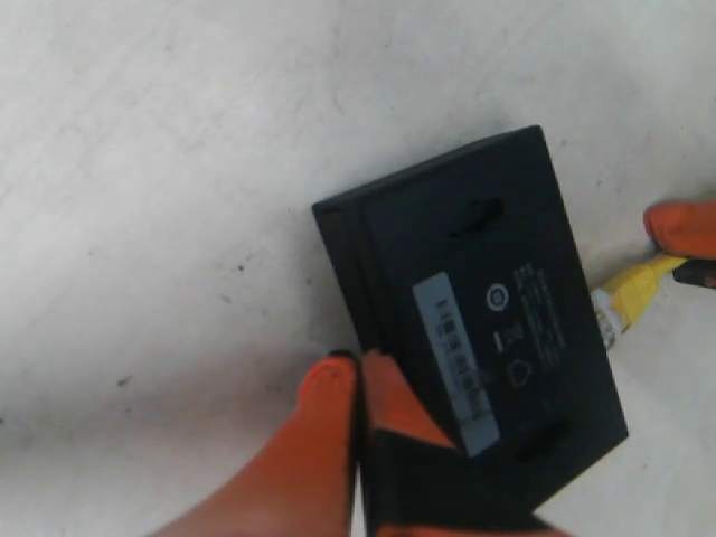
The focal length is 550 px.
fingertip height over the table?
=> 2.0 cm
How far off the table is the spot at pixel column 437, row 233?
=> 2.7 cm
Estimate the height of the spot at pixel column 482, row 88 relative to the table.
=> 0.0 cm
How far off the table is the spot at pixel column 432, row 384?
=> 2.7 cm
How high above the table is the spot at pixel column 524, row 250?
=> 2.7 cm
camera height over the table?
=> 12.7 cm
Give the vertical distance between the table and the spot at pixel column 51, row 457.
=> 0.0 cm
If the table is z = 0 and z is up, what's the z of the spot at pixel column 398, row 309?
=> 2.7 cm
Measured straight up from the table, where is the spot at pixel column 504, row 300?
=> 2.7 cm
